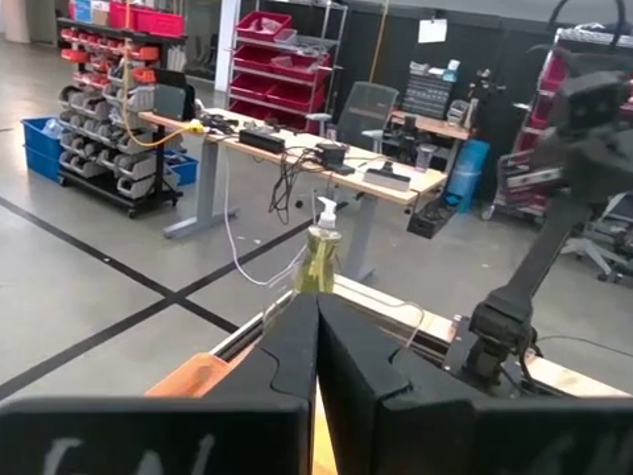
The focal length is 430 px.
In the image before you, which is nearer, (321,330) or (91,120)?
(321,330)

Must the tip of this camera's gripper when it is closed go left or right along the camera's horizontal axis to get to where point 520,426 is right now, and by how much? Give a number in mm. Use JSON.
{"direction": "right", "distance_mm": 16}

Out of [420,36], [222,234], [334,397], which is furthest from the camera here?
[420,36]

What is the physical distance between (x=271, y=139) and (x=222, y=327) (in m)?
1.022

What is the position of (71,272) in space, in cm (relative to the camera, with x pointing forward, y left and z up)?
(224.7, 136.0, -19.4)

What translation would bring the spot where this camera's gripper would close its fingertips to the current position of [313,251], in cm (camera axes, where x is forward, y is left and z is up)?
(61.7, 0.8, -0.3)

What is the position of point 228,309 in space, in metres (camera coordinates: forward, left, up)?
(2.242, 0.473, -0.383)

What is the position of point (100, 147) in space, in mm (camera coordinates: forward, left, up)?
(2977, 1575, 659)

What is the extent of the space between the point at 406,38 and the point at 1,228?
432.0 cm

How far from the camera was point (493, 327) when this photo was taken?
2.325 ft

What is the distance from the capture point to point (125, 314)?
6.630ft

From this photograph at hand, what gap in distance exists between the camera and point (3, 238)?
2.417 metres

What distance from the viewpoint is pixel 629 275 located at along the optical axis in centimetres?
368.7

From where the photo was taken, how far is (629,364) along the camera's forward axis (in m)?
2.562

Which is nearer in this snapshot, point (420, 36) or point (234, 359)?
point (234, 359)

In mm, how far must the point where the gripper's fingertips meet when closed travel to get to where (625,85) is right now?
481

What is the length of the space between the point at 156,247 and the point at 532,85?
379.1cm

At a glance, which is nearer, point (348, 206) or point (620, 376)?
point (620, 376)

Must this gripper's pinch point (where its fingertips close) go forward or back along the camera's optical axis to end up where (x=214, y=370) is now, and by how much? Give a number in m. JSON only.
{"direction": "forward", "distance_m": 0.493}

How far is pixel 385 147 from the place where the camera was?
258.2cm

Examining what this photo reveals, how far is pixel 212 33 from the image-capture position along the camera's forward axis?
19.112 ft

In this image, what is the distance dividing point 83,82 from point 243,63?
2.574m

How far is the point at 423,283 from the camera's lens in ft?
9.600

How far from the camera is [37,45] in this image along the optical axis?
6896 mm

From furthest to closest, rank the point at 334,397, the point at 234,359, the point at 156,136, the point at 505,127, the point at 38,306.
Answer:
the point at 505,127
the point at 156,136
the point at 38,306
the point at 234,359
the point at 334,397

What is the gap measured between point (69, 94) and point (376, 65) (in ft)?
10.917

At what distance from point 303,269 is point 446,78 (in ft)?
14.424
